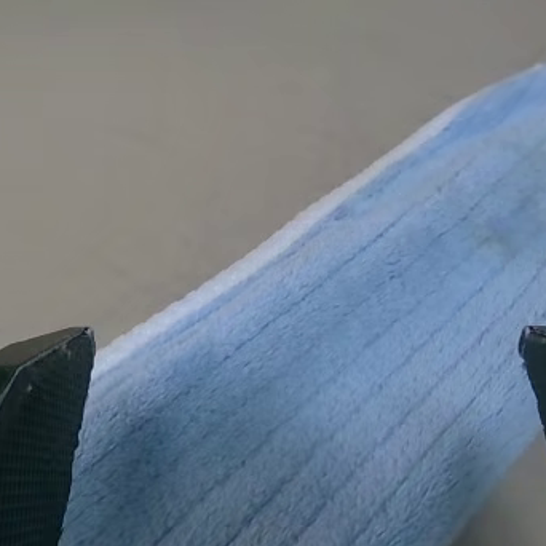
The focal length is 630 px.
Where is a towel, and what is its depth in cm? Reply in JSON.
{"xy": [296, 436], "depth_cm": 13.3}
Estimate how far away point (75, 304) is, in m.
0.197
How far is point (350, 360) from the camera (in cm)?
14.7
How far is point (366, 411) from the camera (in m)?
0.137
